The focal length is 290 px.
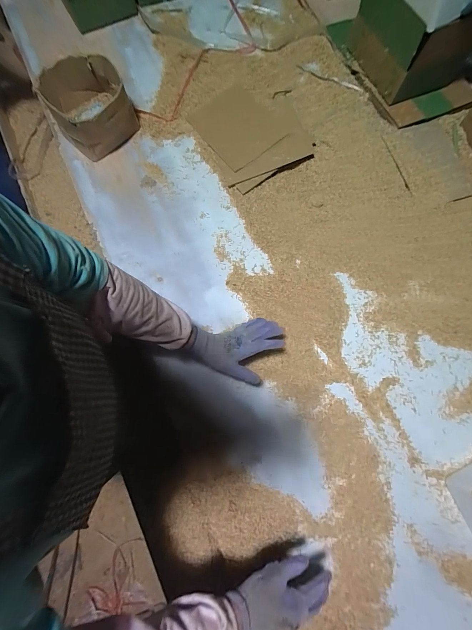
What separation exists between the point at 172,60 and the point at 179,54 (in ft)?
0.091

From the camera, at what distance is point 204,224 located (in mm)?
719

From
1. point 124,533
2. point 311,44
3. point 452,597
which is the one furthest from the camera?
point 124,533

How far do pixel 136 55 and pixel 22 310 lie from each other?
37.29 inches

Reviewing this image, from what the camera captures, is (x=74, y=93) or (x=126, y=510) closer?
(x=74, y=93)

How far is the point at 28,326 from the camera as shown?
260 millimetres

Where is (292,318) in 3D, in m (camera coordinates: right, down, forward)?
(0.129, 0.007, 0.653)

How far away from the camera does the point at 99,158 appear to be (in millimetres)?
728

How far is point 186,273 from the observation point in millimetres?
685

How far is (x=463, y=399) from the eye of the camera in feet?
2.073

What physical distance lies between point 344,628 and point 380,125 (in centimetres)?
111.3

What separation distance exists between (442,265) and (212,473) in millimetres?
718

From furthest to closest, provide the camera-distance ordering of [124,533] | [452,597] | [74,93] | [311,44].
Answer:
[124,533], [311,44], [74,93], [452,597]

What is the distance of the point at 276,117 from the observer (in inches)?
29.42

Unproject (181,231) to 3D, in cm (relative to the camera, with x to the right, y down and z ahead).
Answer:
(-13.5, -20.7, 71.0)

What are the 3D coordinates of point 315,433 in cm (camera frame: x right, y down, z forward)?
(16.9, 25.3, 60.9)

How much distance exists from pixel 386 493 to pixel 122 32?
136.7 centimetres

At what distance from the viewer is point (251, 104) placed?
0.758 metres

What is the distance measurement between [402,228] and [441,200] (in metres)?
0.128

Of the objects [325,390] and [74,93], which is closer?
[325,390]

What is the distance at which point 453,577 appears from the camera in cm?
54.9

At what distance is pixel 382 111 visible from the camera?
771 mm

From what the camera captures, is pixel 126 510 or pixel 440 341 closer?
pixel 440 341
